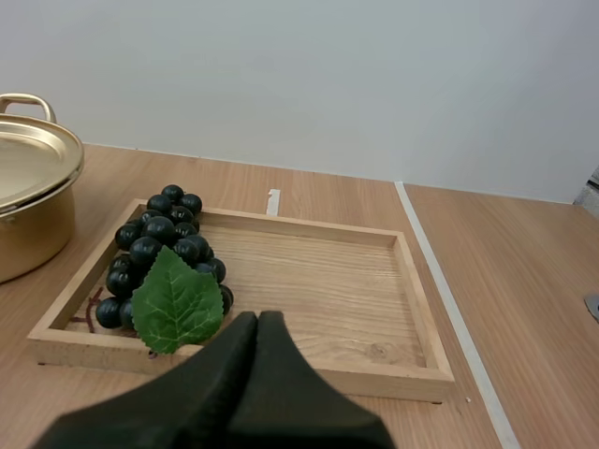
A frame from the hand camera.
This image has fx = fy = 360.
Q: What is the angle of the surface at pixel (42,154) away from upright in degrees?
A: around 79°
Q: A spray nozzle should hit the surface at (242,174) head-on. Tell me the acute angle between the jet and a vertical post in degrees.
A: around 0°
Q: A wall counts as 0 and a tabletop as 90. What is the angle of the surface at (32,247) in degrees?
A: around 13°
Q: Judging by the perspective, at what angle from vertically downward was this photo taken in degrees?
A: around 55°
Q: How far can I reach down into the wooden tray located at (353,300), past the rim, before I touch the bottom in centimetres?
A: around 1.6 centimeters
